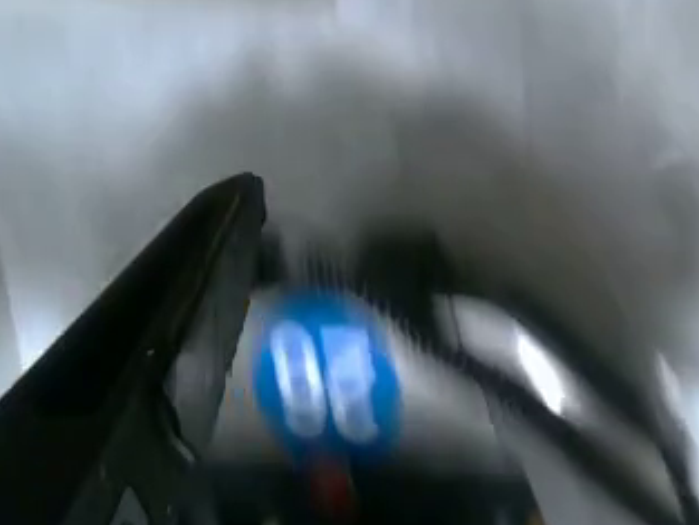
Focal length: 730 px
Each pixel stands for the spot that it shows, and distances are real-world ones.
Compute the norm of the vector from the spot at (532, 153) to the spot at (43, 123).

46.4 cm

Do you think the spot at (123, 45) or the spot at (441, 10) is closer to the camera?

the spot at (441, 10)

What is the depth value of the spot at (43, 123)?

75.1 cm

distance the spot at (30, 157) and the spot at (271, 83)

26.4 cm

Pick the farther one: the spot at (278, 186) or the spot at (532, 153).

the spot at (278, 186)

